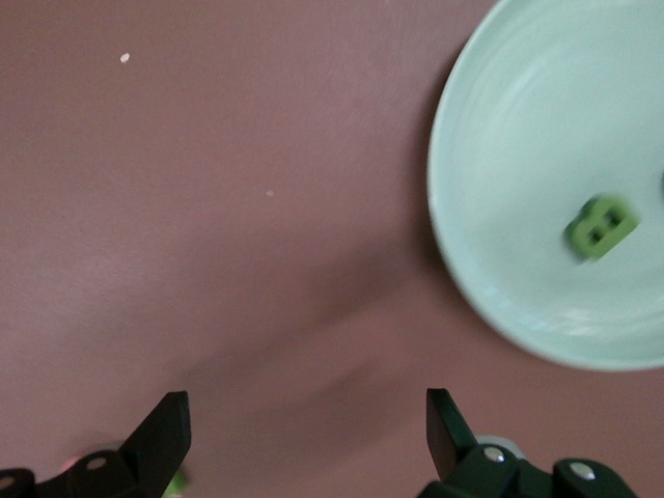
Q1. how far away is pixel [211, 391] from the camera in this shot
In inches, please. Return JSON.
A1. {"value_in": 9.0}

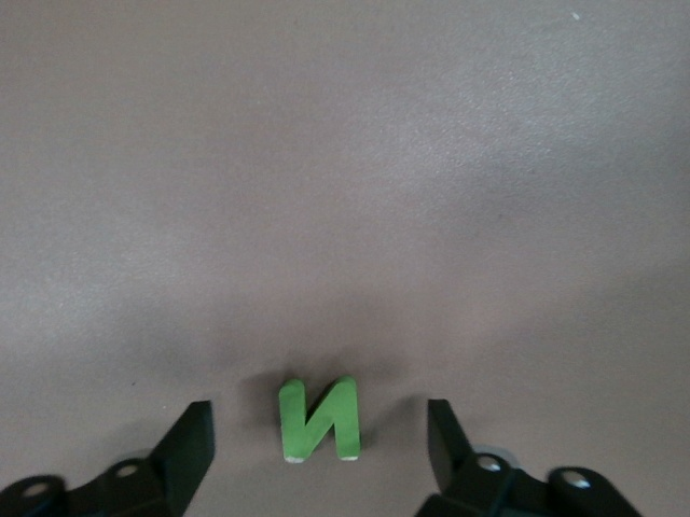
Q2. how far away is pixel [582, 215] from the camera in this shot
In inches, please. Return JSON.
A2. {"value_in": 6.3}

